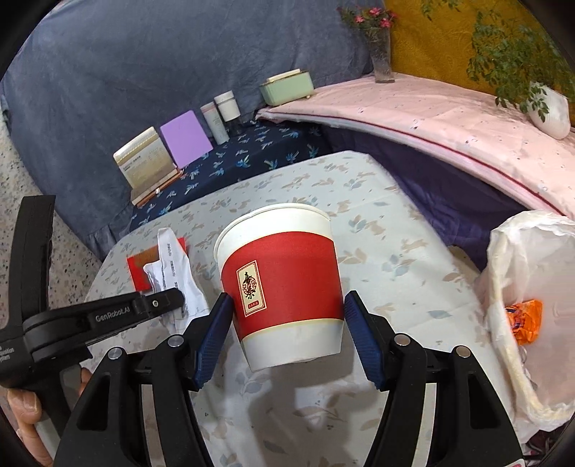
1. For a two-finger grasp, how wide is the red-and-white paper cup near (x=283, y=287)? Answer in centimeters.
About 6.3 centimeters
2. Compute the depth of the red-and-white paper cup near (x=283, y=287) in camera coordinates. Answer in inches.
About 4.2 inches
